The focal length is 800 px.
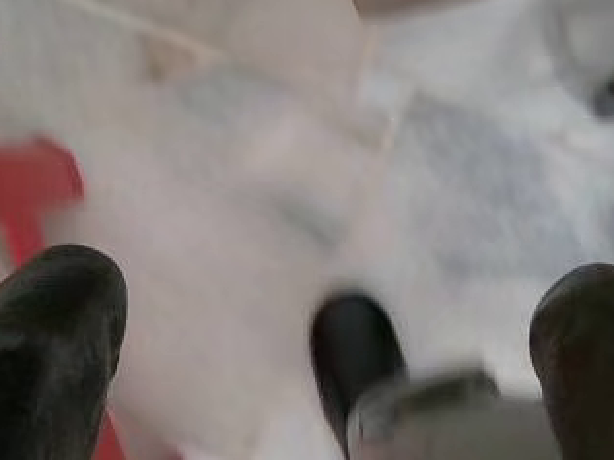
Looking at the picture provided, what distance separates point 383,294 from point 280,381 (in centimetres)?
10.7

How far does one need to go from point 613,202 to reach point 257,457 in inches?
13.28

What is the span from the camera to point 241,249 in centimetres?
61.9

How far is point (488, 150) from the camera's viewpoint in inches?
23.93

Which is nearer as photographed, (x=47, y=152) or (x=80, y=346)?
(x=80, y=346)

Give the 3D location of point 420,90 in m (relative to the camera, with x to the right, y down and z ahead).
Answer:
(0.086, -0.106, 0.610)

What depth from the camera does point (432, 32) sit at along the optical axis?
0.608m

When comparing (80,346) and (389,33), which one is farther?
(389,33)

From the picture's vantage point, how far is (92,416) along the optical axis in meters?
0.088

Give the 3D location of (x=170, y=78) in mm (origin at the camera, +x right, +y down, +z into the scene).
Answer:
(-108, -118, 617)

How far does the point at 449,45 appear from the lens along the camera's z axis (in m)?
0.607

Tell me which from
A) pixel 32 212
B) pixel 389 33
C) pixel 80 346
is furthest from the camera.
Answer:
pixel 389 33

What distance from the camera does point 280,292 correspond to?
2.028 feet

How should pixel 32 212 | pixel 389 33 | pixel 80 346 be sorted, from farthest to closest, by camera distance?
pixel 389 33, pixel 32 212, pixel 80 346

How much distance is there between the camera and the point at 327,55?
0.612 metres

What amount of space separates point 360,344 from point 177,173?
196mm

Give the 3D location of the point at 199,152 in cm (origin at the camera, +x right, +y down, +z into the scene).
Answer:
(-8.5, -6.0, 61.8)

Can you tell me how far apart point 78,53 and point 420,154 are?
0.279m

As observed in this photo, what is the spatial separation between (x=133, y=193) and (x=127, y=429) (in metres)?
0.191

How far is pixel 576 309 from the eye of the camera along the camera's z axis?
9.6cm

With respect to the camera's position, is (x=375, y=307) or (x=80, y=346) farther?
(x=375, y=307)

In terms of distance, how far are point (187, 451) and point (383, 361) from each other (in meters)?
0.179

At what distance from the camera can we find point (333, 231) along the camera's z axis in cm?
61.6
